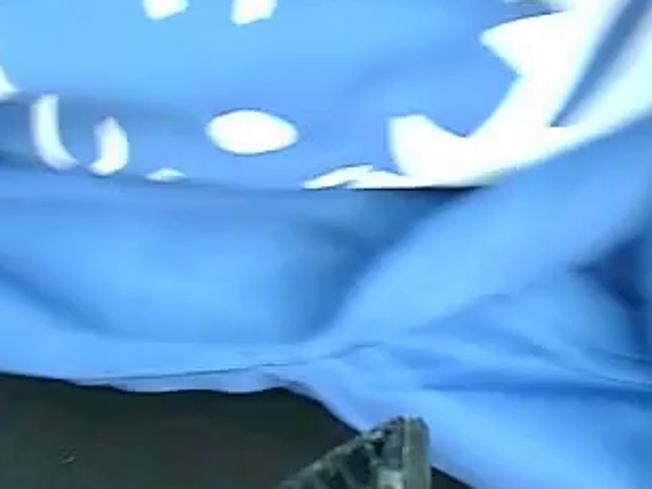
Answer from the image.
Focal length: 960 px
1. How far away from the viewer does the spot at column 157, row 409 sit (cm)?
Around 23.0 cm
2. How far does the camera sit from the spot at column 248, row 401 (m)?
Around 0.225 m
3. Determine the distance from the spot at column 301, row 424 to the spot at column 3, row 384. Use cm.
Around 7.0 cm
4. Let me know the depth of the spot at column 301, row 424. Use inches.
Around 8.8 in
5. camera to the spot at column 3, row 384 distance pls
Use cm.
Around 23.5 cm
